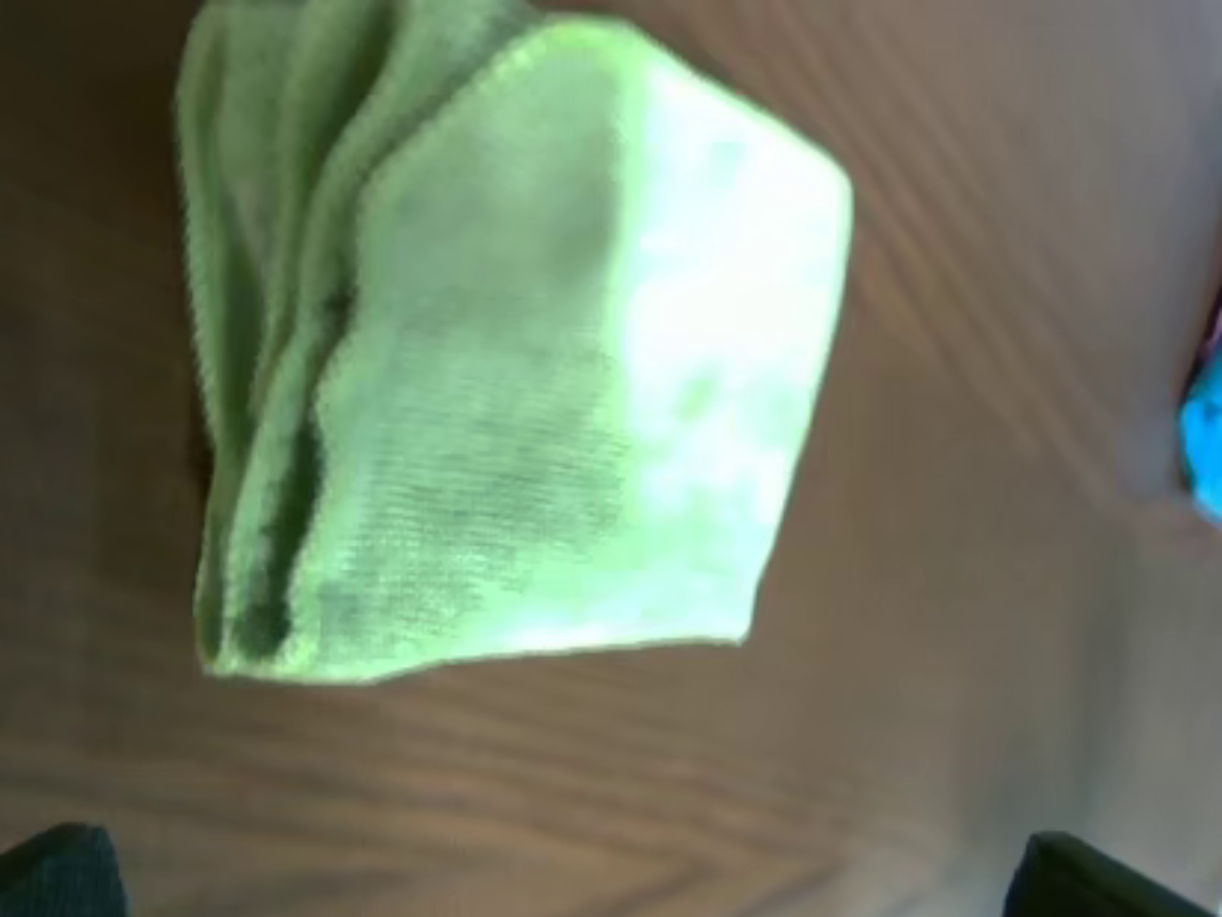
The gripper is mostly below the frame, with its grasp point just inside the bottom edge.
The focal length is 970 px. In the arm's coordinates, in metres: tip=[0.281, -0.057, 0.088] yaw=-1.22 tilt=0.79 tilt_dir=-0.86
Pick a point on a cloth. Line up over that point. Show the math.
Cloth: at (523, 235)
Going straight down, the gripper lands at: (178, 660)
Gap right in the picture ~ 0.043 m
Gap up in the picture ~ 0.068 m
Picture right, in the arm's axes = (cos(yaw), sin(yaw)) = (cos(-1.22), sin(-1.22)) = (0.344, -0.939)
Picture up, in the arm's axes = (-sin(yaw), cos(yaw)) = (0.939, 0.344)
Move = gap right * picture right + gap up * picture up = 0.043 * (0.344, -0.939) + 0.068 * (0.939, 0.344) = (0.079, -0.017) m
New position = tip + move = (0.281, -0.057) + (0.079, -0.017) = (0.360, -0.074) m
Length of the move = sqrt(0.079**2 + (-0.017)**2) = 0.081 m
Lined up before moving (within 0.02 m)? 0.081 >= 0.02, so no
